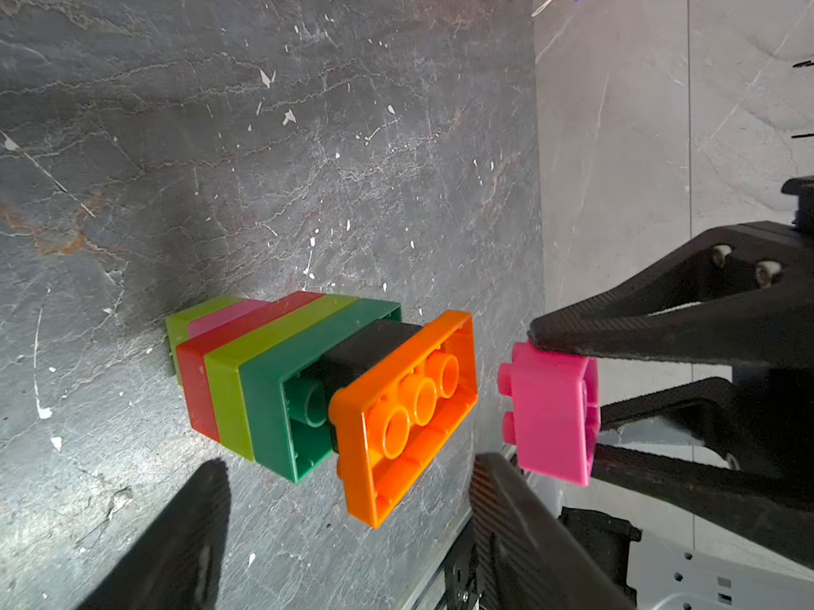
(1) The green block near x=270, y=381 sits toward which compass direction, west or east, if this photo was taken with the camera level and looking south?
[1] east [2] west
Solution: [1] east
(2) Viewed from the camera, which direction does the green block near x=270, y=381 move if it trades places with the pink brick near x=553, y=413: left or right?
[1] right [2] left
Solution: [1] right
(3) Quick one, camera's view: which side of the pink brick near x=553, y=413 is closer to the gripper, right or left?
[1] right [2] left
Solution: [2] left
